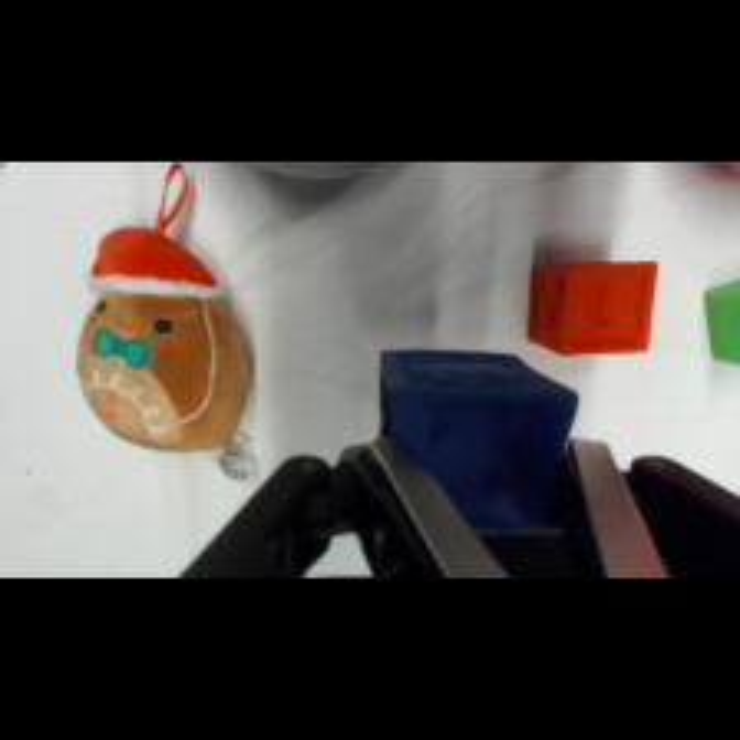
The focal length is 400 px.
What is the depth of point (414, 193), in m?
0.269
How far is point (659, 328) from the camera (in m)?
0.301
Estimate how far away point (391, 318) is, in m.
0.292
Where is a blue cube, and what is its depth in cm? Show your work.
Position in the image: (490, 431)
Edges: (393, 439), (564, 445)
Apparent span = sqrt((564 - 393)^2 + (445 - 439)^2) = 171 px
Real span ≈ 5.0 cm
Depth = focal length * real span / apparent span = 400 * 5.0 / 171 = 11.7 cm
